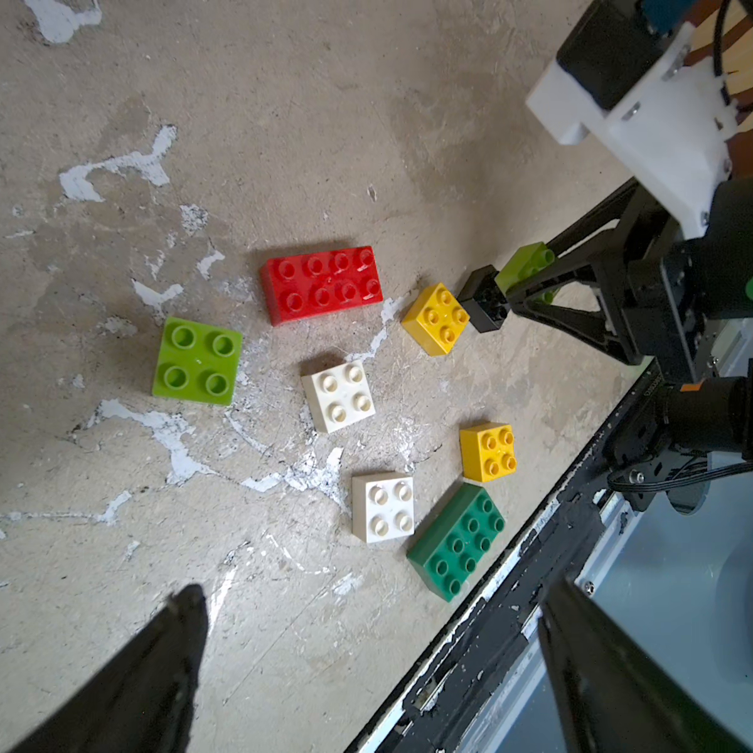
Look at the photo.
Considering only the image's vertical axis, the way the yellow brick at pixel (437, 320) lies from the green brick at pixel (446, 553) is up.
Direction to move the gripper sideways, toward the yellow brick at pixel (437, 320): right.
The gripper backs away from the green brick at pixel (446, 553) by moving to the left.
